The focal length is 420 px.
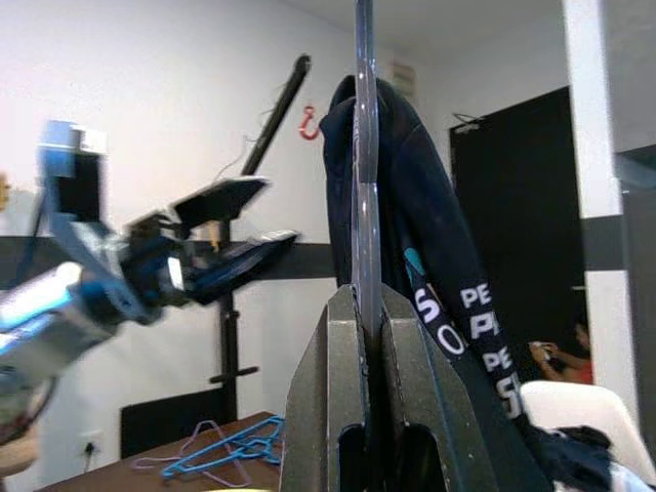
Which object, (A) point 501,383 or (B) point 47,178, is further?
(B) point 47,178

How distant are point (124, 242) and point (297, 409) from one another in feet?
0.809

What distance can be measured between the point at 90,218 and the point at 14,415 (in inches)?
6.61

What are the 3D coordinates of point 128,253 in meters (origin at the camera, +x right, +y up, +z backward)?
(-0.131, -0.008, -0.269)

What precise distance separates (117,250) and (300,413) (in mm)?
243

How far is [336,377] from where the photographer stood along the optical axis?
7.0cm

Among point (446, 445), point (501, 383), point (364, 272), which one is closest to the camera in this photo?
point (446, 445)

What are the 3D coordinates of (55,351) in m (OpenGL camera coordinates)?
(-0.194, -0.078, -0.292)

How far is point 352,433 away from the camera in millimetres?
63

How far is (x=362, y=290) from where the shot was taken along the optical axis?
8.9 centimetres

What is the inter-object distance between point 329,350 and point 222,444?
97.2 centimetres

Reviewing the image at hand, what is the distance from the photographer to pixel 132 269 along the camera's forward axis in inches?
10.61

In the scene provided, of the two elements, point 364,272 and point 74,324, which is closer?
point 364,272

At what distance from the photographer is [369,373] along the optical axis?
0.081m

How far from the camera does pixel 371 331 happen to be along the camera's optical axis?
0.278ft

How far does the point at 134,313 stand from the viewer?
11.15 inches

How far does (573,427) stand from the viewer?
100.4 cm

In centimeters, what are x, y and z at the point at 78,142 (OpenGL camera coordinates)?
(-15.9, 6.3, -26.0)

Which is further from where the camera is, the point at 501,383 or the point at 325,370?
the point at 501,383

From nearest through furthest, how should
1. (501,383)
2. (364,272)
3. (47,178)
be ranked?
1. (364,272)
2. (501,383)
3. (47,178)

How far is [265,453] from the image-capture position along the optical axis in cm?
88.0

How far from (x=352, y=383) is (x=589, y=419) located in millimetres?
1219
